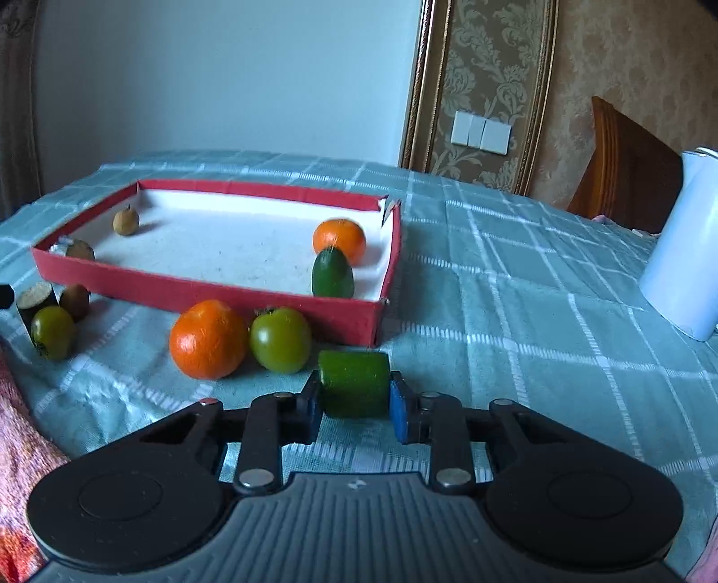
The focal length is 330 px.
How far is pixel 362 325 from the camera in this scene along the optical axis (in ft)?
0.64

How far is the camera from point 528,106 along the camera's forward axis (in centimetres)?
74.4

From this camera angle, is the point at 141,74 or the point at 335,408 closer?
the point at 335,408

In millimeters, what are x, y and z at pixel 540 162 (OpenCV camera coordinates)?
(590, -437, 890)

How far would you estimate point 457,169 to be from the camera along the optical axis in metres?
0.84

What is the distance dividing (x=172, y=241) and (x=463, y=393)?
28.3 cm

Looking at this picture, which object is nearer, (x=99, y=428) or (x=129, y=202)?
(x=99, y=428)

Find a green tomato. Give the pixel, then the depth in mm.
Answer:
(281,339), 166 mm

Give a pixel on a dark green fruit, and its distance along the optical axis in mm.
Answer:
(332, 274), 224 mm

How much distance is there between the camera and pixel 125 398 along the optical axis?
14.5cm

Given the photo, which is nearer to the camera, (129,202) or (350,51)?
(129,202)

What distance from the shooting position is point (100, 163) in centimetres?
77.2

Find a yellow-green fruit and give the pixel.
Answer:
(53, 332)

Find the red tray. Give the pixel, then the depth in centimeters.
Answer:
(202,292), 18.6 centimeters

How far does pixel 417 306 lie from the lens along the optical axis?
0.25 metres

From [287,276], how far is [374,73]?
0.77m

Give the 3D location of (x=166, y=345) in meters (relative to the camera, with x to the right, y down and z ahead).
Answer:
(-0.118, 0.029, 0.184)

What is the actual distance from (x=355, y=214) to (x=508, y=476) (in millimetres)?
321

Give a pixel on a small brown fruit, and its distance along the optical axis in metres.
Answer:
(126, 222), 0.277 metres

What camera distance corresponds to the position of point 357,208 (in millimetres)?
347

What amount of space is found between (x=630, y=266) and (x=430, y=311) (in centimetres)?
43.0

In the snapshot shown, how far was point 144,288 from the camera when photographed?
0.20m

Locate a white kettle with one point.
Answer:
(682,251)
